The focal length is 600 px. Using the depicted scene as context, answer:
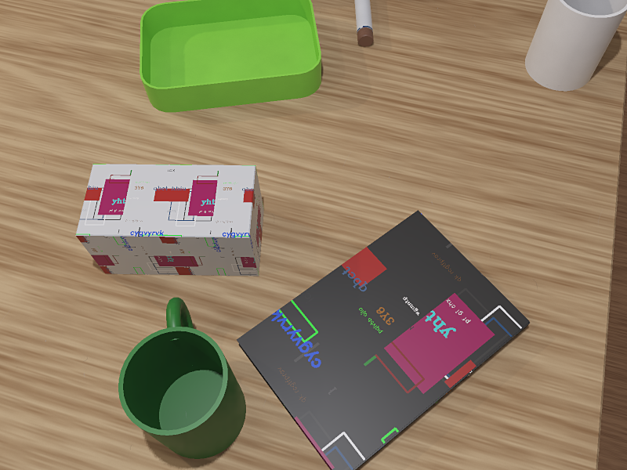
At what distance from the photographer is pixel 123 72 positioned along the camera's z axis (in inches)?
24.97

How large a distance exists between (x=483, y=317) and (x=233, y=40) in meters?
0.39

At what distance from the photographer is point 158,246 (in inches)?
18.63

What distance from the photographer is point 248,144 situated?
0.59 meters

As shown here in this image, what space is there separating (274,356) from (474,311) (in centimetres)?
16.4

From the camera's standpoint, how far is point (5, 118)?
60.8 centimetres

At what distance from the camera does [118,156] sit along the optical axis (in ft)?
1.91

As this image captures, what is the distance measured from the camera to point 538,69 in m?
0.60

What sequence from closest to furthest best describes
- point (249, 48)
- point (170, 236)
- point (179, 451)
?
point (179, 451), point (170, 236), point (249, 48)

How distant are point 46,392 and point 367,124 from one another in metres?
0.37

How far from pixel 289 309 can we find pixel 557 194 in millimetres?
268

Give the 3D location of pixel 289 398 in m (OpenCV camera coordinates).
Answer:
(-0.018, 0.123, 0.455)

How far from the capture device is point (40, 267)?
1.731ft

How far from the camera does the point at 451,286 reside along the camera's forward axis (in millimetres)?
496

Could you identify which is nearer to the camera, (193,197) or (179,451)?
(179,451)

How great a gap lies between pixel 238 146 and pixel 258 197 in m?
0.10

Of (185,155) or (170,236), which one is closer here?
(170,236)

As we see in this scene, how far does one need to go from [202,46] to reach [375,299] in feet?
1.12

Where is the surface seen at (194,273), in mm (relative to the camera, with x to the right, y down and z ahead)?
(-102, 33, 517)

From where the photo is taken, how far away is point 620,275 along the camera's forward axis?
1.39 metres

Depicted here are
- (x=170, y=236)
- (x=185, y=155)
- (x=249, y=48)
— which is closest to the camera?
(x=170, y=236)

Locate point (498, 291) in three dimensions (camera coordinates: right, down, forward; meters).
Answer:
(0.151, 0.046, 0.492)
